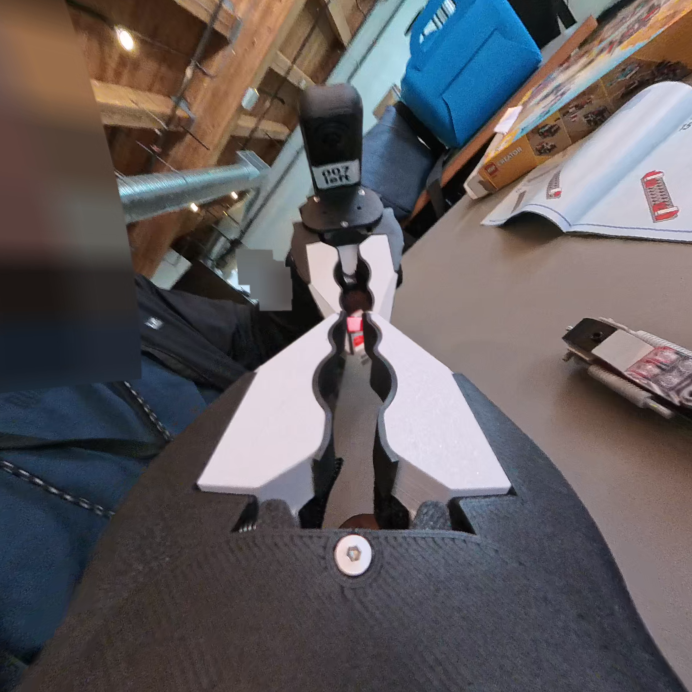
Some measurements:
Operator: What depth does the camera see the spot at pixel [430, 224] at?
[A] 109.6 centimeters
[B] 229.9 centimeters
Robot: [A]
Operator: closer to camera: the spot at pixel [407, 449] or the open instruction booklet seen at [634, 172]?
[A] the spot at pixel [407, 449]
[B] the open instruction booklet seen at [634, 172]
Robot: [A]
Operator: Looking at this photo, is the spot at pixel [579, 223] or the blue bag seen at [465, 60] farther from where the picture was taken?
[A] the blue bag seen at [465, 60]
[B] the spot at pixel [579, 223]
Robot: [A]
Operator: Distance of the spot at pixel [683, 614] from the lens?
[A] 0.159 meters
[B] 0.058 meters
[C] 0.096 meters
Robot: [C]
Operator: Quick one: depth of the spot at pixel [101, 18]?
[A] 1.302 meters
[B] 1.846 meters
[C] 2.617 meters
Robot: [C]
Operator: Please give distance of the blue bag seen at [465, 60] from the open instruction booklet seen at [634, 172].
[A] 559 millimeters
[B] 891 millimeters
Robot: [B]
